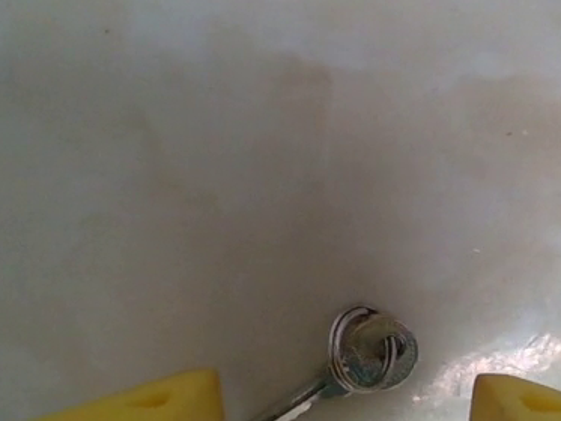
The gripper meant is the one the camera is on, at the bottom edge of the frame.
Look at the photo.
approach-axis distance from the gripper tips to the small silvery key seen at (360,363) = 0.013 m
